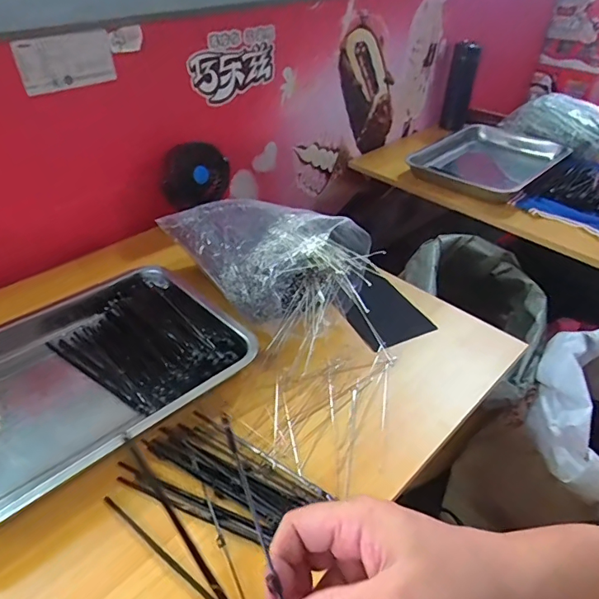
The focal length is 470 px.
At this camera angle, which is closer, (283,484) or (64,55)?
(283,484)

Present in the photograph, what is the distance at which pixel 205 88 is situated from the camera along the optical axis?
78.7cm

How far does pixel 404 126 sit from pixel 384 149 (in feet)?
0.28

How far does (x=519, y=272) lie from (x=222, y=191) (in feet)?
1.90

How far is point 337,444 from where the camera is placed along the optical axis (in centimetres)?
47.9

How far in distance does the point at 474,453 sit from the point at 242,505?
1.859ft

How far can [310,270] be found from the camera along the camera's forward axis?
0.56 metres

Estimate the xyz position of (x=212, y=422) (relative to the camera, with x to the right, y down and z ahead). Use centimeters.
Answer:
(-9.2, 13.1, 49.7)

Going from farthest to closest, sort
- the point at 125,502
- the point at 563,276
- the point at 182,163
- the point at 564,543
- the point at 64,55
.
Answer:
the point at 563,276 → the point at 182,163 → the point at 64,55 → the point at 125,502 → the point at 564,543

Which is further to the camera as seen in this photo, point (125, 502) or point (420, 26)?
point (420, 26)

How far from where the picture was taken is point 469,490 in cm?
81.7

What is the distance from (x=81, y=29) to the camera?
61.9cm

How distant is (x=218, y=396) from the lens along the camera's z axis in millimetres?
527

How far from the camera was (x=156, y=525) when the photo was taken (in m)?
0.41

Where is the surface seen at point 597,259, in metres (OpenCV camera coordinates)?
(0.519, -0.070, 0.813)

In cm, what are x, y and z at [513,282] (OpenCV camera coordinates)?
(41.1, -3.2, 89.9)

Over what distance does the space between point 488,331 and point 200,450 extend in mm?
397

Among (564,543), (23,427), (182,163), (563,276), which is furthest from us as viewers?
(563,276)

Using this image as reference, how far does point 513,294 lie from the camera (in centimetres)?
92.3

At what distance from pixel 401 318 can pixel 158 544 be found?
39.1cm

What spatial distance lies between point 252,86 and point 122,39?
0.25 meters

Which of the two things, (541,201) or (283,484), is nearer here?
(283,484)

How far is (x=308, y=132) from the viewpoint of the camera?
1.01m
